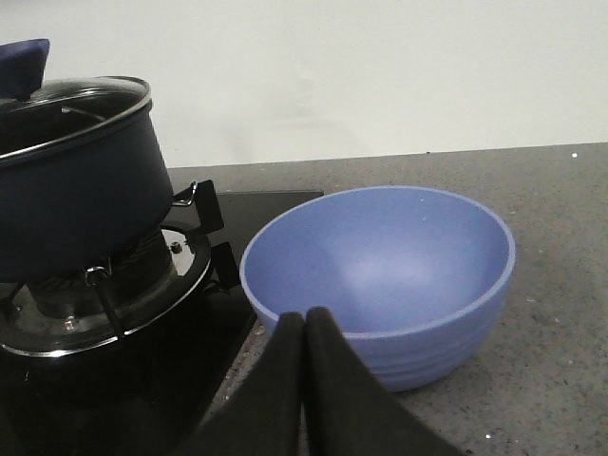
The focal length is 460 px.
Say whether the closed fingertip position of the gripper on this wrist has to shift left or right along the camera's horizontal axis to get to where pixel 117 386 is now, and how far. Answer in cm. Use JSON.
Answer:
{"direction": "left", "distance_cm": 11.9}

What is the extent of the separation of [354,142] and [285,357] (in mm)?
517

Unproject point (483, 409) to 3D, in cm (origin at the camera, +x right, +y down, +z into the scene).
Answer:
(9.0, 9.8, 24.0)

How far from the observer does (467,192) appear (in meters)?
0.448

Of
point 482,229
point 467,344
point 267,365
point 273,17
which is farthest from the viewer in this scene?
point 273,17

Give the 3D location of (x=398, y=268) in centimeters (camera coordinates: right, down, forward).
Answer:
(6.3, 3.5, 32.5)

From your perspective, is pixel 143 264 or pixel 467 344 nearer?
pixel 467 344

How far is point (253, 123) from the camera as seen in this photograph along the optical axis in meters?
0.607

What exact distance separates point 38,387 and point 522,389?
29.2 centimetres

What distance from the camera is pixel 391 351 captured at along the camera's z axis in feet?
0.655

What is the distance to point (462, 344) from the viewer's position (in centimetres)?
21.1

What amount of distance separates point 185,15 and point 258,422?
1.891 feet

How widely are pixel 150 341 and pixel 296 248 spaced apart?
122 mm

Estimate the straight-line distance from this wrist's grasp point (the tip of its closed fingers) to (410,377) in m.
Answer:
0.117

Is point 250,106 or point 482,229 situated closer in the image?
point 482,229

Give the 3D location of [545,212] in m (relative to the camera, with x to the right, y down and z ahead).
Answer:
(0.202, -0.005, 0.398)

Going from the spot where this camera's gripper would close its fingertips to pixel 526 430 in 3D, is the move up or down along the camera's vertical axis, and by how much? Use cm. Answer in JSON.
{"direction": "down", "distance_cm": 7.1}

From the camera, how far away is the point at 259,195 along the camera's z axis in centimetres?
51.2

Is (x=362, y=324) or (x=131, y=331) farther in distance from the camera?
(x=131, y=331)

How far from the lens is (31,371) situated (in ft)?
1.035

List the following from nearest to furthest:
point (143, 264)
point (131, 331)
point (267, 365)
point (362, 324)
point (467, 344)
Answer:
point (267, 365) → point (467, 344) → point (362, 324) → point (131, 331) → point (143, 264)

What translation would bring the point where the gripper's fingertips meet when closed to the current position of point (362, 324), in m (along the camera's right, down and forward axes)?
(0.034, 0.036, 0.180)

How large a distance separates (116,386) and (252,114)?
39.2 centimetres

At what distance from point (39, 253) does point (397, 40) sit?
410 millimetres

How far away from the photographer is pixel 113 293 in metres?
0.341

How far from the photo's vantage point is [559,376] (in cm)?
25.0

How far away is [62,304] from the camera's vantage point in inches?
13.53
